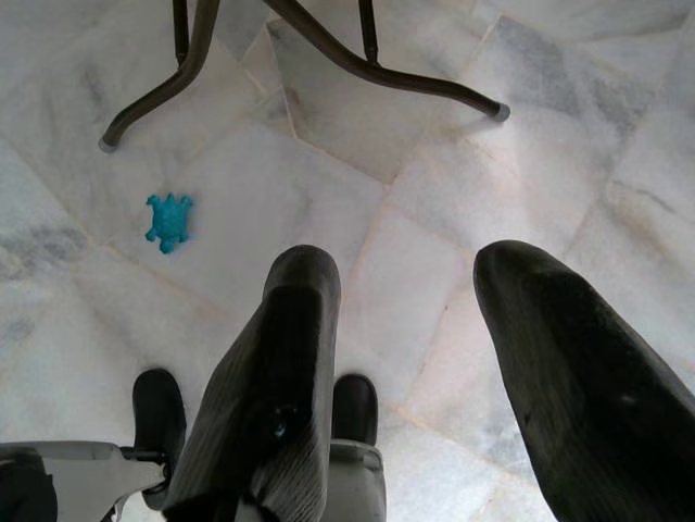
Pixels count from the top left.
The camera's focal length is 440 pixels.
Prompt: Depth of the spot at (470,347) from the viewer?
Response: approx. 637 mm

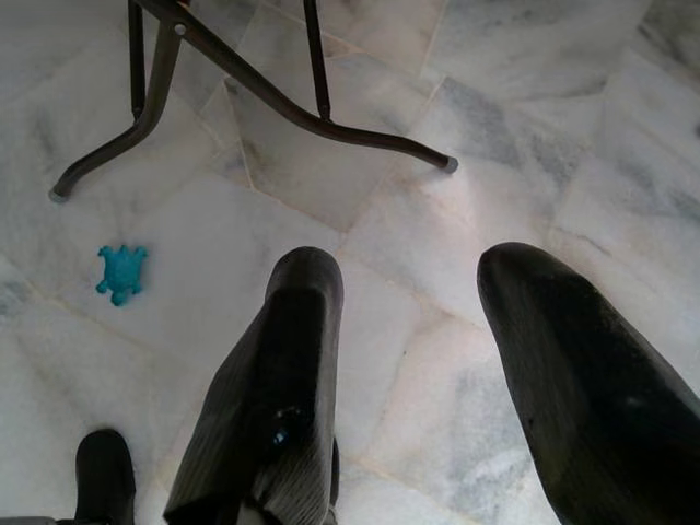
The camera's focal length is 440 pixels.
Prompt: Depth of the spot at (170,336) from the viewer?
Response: approx. 651 mm

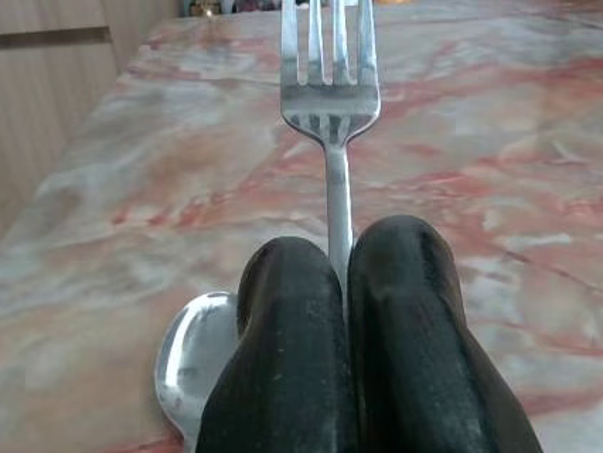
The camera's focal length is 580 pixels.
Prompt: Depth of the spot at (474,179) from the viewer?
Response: approx. 351 mm

